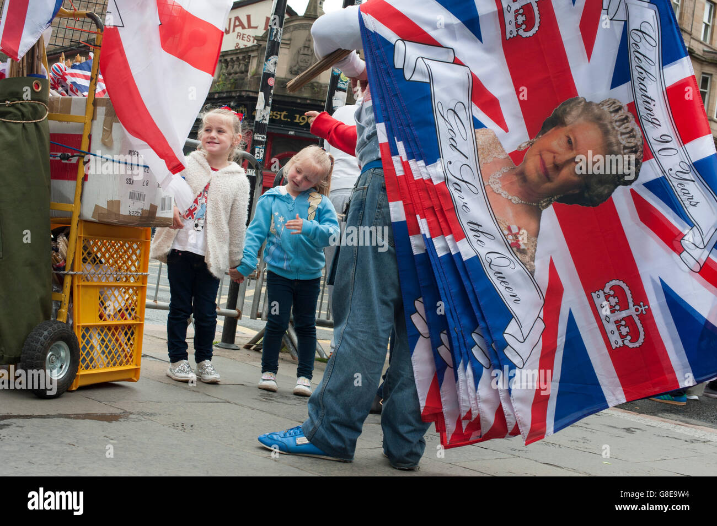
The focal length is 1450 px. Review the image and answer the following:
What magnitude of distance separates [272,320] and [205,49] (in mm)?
2668

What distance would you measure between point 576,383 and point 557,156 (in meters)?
0.86

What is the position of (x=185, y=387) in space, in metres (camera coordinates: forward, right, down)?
(8.40, -1.00, 0.72)

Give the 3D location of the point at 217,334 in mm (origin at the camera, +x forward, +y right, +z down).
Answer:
(14664, -1429, 721)

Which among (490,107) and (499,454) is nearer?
(490,107)

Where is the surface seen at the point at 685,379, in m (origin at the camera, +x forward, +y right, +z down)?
(5.26, 1.19, 0.43)

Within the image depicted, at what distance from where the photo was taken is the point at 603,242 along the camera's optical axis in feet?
17.8

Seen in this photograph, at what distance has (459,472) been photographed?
5930mm

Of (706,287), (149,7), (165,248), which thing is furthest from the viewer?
(165,248)

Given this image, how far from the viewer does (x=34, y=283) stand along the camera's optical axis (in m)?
6.69

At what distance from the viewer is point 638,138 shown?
17.8 ft

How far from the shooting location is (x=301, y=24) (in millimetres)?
51094

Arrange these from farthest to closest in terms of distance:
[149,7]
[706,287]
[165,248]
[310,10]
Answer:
[310,10] > [165,248] > [149,7] > [706,287]

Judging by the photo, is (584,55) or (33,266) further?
(33,266)

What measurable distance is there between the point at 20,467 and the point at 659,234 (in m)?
2.46

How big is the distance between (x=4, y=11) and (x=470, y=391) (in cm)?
256

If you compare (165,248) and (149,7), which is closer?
(149,7)

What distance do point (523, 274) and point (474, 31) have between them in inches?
37.5

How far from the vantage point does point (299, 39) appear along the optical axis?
51187 millimetres

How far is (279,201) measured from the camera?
9367 mm

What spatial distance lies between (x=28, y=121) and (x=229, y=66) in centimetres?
4922

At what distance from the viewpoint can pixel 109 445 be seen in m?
5.12

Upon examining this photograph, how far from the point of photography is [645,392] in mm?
5305
